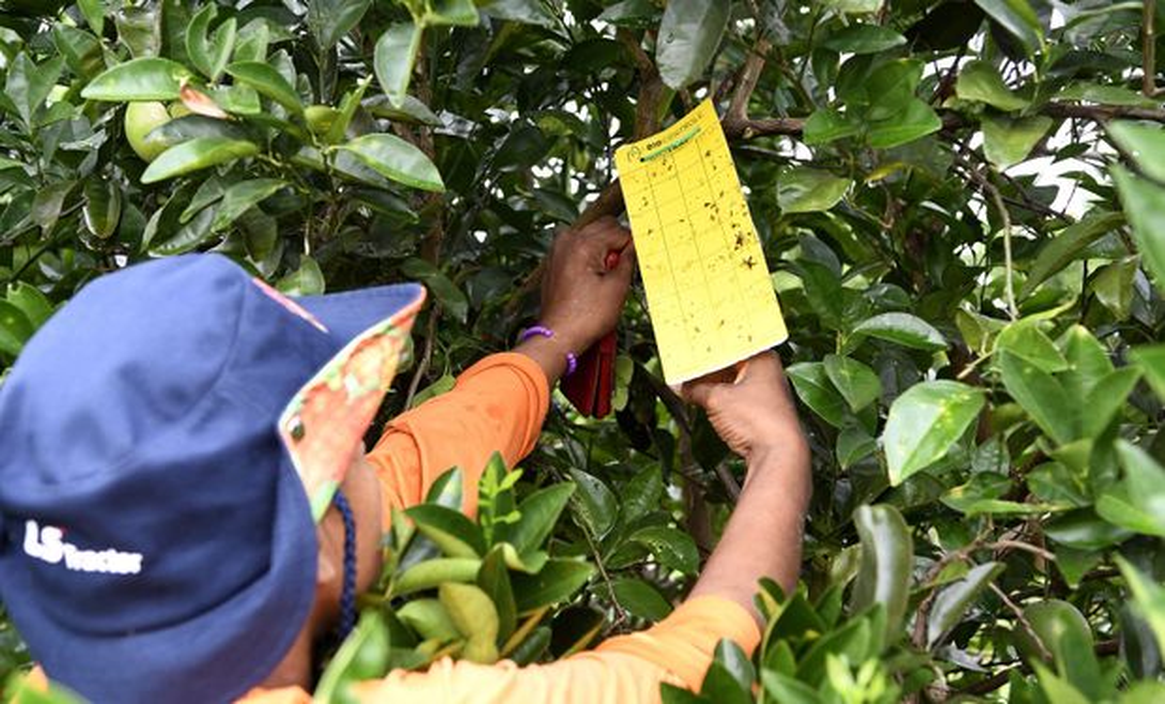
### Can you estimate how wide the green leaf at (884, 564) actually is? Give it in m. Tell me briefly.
Looks like 0.04 metres.

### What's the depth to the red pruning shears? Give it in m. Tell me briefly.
The red pruning shears sits about 2.07 metres away.

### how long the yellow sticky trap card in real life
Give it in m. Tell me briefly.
About 0.22 metres, I think.

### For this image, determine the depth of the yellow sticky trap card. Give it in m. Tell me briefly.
Around 1.85 metres.

